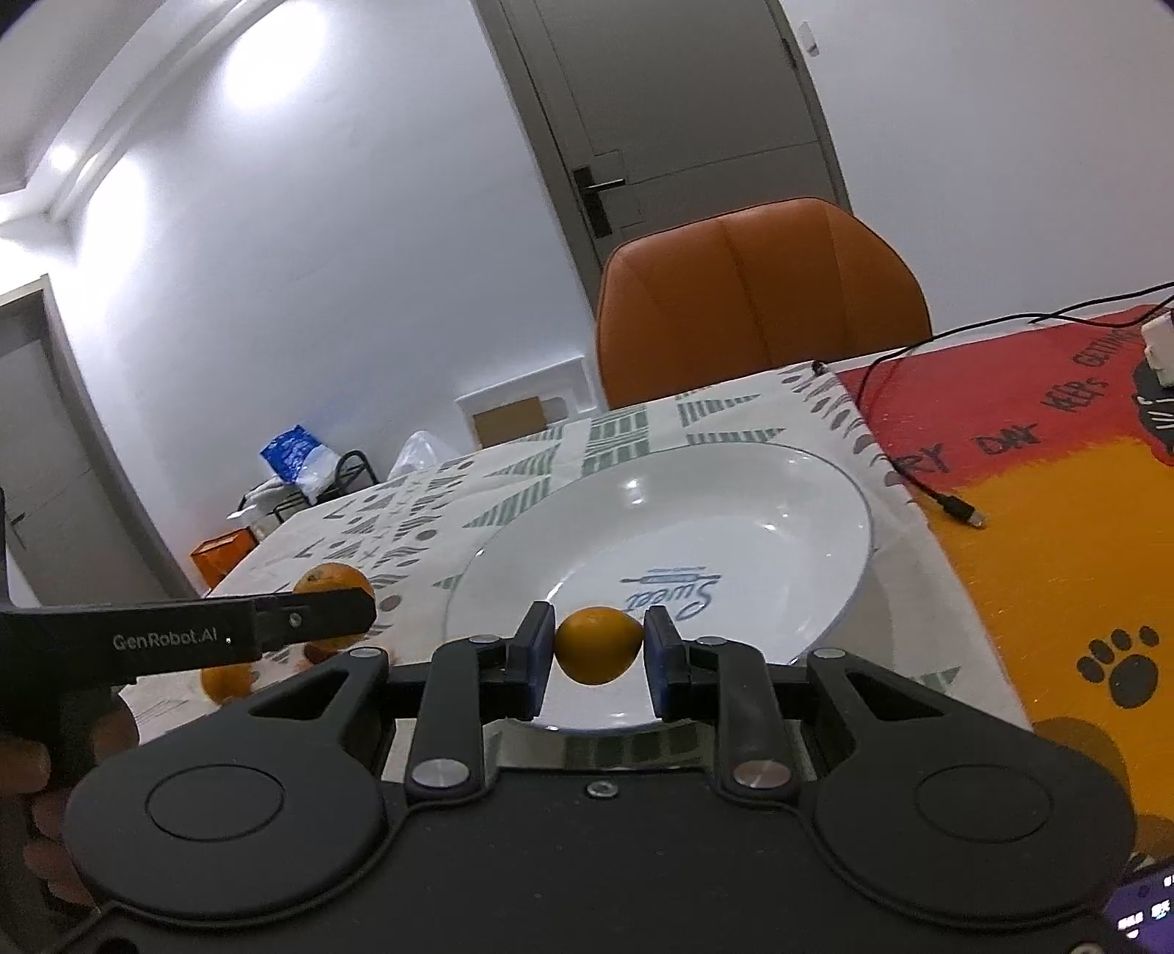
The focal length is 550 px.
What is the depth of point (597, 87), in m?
1.329
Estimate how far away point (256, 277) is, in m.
1.670
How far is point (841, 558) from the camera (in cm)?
21.2
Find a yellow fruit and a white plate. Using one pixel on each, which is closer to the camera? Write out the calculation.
Yellow fruit: pixel (596, 641), depth ≈ 12.0 cm
White plate: pixel (752, 541), depth ≈ 27.7 cm
Comparison: 12.0 < 27.7
Closer: yellow fruit
